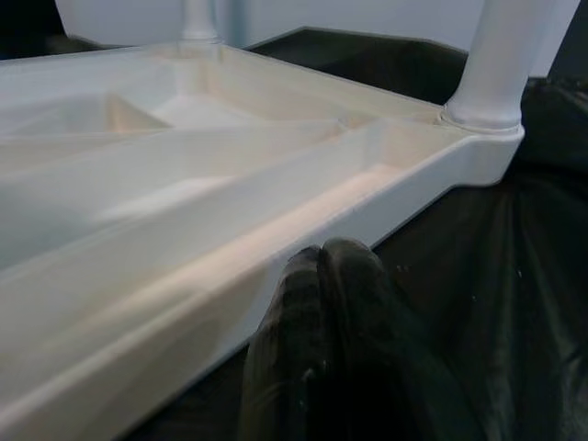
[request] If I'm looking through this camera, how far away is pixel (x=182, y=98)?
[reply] Maybe 37.5 cm.
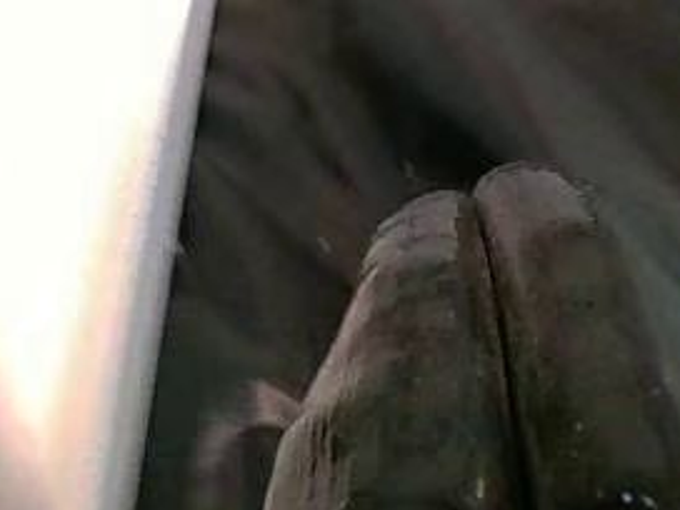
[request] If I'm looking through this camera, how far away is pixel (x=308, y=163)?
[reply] Maybe 23.3 cm.
